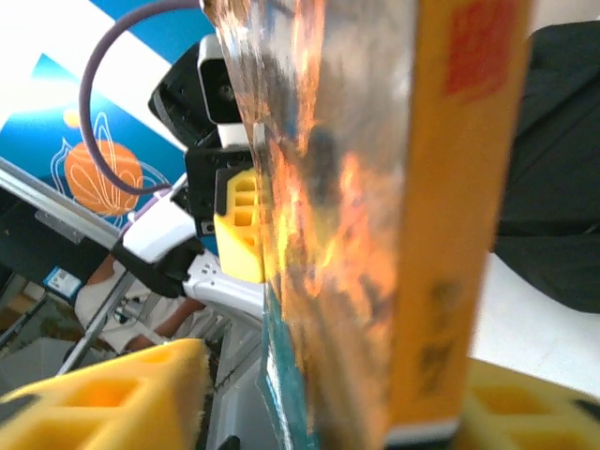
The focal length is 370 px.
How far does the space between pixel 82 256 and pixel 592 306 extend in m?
0.97

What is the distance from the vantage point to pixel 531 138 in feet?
1.40

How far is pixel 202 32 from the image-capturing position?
2.169ft

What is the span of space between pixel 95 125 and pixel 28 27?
187 millimetres

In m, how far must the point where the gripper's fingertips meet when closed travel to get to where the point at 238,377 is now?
0.97

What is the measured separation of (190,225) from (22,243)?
661 millimetres

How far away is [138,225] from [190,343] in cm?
43.3

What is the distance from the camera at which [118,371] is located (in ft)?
0.24

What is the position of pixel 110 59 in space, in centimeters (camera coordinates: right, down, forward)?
(-34.5, -30.3, 67.3)

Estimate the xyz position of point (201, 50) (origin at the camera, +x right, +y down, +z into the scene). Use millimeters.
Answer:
(-69, -126, 264)

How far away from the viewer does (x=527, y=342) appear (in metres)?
0.41

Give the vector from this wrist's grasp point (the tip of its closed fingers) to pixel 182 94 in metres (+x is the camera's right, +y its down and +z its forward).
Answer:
(-0.087, -0.131, 0.179)

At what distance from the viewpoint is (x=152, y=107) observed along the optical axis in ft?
0.98

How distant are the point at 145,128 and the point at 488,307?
2.230 ft

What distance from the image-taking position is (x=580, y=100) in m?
0.41

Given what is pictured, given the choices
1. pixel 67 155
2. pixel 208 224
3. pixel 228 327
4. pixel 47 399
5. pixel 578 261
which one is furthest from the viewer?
pixel 228 327

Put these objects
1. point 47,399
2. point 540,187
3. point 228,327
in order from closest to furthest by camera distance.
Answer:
point 47,399 < point 540,187 < point 228,327

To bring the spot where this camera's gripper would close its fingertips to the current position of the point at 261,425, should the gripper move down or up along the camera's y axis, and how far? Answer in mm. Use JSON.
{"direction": "down", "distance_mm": 383}

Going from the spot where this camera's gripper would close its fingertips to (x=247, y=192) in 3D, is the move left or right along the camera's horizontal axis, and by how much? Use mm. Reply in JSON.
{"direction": "left", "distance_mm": 28}

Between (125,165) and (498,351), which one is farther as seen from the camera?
(125,165)

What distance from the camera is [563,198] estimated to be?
1.165ft

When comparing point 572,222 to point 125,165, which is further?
point 125,165

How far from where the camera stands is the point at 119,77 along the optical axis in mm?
687

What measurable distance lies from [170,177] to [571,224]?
69.2cm

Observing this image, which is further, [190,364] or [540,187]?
[540,187]

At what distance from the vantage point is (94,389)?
68 mm

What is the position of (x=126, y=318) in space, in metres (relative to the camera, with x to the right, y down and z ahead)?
(-0.459, 0.254, 0.981)
